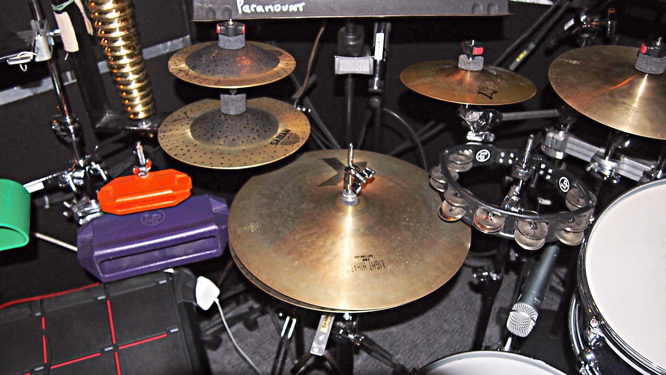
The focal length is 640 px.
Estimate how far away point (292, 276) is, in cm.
88.2
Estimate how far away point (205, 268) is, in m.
1.334
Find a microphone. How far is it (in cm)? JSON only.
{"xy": [533, 293], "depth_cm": 91.7}
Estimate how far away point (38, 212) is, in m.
1.120
